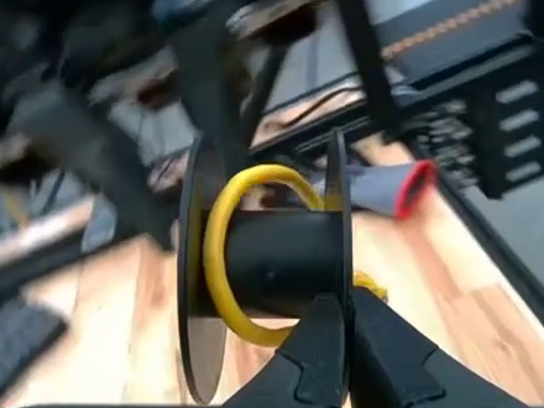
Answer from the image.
From where this photo was taken, how far away is the small black spool located at (268, 261), in millimetres?
Approx. 117 mm.
depth from camera for the point at (521, 237)
In millimetres, please.
Approx. 1309 mm.
Given the point at (480, 234) and the point at (138, 100), return the one farther from the camera.
The point at (480, 234).
How far are the point at (480, 234) and the small black spool located at (268, 261) from each other, in millimetres?
Approx. 365 mm.
So how far away from us is the point at (47, 252) in this picture, in millimetres?
Approx. 721 mm.
Is the point at (192, 16) less than 290 mm away from where the picture was taken? Write 1 for yes and 0 for no.
1
Judging from the image, how far is the point at (138, 100) from the point at (190, 38), in millimetres?
Approx. 50 mm.
Of the point at (171, 290) and the point at (190, 38), which lies nearer to the camera?
The point at (190, 38).
